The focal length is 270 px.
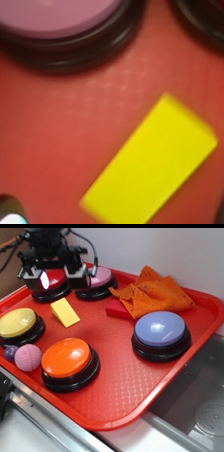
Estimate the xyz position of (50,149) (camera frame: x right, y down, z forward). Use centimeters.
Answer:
(-2.9, 1.8, 13.0)

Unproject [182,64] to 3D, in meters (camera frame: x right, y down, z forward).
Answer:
(0.036, -0.025, 0.137)

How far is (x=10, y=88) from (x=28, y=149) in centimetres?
3.2

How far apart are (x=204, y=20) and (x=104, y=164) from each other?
8.5 cm

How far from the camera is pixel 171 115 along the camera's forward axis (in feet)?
0.377

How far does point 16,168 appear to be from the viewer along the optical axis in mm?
129

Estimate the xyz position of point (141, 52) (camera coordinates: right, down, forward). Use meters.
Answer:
(0.015, -0.031, 0.138)

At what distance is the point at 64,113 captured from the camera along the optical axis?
133 millimetres

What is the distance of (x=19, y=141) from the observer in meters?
0.131

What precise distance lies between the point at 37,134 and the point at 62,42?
4.6 centimetres

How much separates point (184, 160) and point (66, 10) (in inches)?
3.13

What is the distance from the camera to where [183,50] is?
0.451ft

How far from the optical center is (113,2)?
0.363 ft

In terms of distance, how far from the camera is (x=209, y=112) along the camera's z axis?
0.436ft

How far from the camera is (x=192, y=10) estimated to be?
5.06 inches

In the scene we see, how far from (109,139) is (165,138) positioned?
0.029 m

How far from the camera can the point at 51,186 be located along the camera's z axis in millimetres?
128

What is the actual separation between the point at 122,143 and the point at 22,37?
65 mm
